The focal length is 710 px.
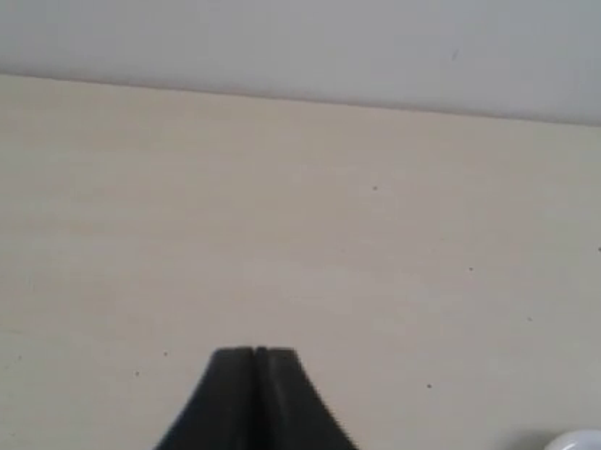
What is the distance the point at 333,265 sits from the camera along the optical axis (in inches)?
14.76

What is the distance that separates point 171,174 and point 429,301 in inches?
6.00

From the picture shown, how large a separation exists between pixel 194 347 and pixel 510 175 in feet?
0.735

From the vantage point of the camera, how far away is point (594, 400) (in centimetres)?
36.9

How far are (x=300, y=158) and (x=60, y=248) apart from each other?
0.144 meters

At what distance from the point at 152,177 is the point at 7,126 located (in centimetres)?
8.2

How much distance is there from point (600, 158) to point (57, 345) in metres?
0.348

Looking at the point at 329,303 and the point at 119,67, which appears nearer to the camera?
the point at 329,303

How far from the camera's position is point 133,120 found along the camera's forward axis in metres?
0.394

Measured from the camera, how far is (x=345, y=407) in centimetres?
33.4

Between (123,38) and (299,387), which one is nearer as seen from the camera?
(299,387)

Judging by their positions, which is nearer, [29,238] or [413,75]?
[29,238]

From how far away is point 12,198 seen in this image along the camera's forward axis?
35.0cm

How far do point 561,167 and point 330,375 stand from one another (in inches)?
8.44

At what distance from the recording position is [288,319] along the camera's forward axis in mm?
351

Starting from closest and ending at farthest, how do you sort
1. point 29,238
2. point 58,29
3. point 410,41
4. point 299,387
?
1. point 299,387
2. point 29,238
3. point 58,29
4. point 410,41

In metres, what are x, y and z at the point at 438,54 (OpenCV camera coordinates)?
(0.079, -0.098, 0.414)

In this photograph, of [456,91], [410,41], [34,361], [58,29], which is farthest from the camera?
[456,91]

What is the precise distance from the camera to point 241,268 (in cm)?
36.0

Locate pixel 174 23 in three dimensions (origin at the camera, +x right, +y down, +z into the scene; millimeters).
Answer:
(-67, -107, 375)

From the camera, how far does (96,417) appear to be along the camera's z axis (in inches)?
11.96

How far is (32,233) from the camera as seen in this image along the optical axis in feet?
1.124

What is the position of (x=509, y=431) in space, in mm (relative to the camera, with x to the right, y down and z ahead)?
(98, 97, 348)
